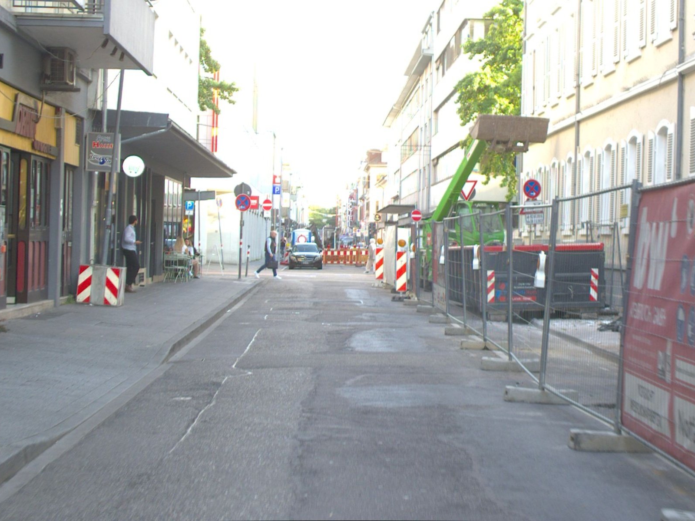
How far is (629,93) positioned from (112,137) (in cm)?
1261

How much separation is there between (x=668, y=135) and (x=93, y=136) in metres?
11.8

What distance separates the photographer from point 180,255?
43.1 metres

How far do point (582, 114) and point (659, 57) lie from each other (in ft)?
30.1

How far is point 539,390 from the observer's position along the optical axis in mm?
14521

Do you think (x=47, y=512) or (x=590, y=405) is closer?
(x=47, y=512)

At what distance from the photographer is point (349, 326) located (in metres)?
25.4

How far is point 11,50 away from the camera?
2149 cm

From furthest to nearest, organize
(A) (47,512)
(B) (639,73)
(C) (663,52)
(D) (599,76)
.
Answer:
1. (D) (599,76)
2. (B) (639,73)
3. (C) (663,52)
4. (A) (47,512)

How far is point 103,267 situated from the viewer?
2875 centimetres

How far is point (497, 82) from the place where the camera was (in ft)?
226

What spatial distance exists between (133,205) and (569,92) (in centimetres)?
1640

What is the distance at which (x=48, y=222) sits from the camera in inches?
1007

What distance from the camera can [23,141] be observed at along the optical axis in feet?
74.9

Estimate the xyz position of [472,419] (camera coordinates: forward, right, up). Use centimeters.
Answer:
(1278, 107, -135)

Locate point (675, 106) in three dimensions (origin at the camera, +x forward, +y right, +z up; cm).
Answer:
(3077, 677, 317)

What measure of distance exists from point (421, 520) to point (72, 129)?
787 inches

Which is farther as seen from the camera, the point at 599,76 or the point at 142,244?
the point at 599,76

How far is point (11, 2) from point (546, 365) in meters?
9.46

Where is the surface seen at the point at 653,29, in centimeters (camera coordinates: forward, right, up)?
(3377, 693, 520)

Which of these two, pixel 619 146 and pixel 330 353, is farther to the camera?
pixel 619 146

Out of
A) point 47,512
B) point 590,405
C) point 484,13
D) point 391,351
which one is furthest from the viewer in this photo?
point 484,13

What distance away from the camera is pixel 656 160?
3215 cm
